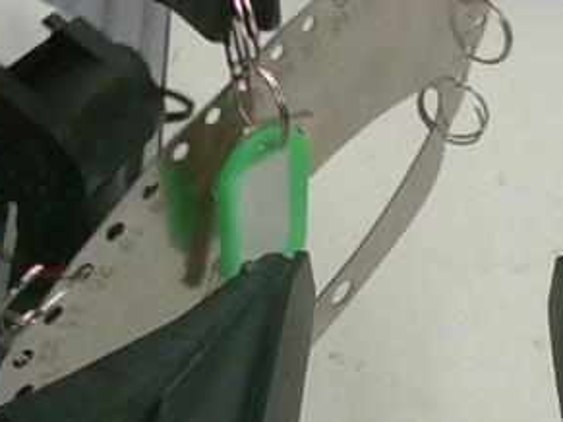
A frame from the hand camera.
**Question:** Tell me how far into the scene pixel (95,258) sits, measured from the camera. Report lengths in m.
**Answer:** 0.181m

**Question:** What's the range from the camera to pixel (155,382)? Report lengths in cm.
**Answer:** 9.2cm

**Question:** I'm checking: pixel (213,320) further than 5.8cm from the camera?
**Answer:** yes

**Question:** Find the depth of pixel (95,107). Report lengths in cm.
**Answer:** 45.4cm

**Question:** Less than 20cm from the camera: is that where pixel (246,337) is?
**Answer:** yes

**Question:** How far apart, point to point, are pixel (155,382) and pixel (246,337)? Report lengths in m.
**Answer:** 0.022m

